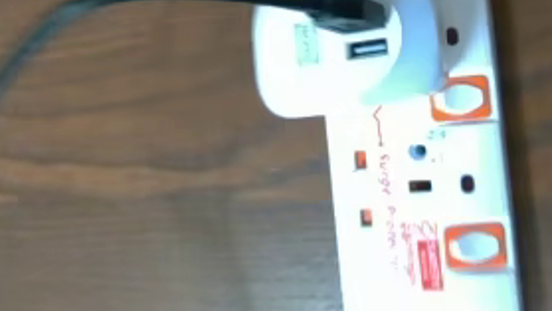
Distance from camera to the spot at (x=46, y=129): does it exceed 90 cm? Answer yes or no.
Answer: No.
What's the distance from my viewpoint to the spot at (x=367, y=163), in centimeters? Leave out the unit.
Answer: 25.0
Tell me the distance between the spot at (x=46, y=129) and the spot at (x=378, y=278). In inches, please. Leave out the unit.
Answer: 8.0
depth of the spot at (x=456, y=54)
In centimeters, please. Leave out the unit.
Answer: 23.3
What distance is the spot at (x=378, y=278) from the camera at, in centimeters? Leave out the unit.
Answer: 25.4
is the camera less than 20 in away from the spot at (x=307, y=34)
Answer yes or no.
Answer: Yes.
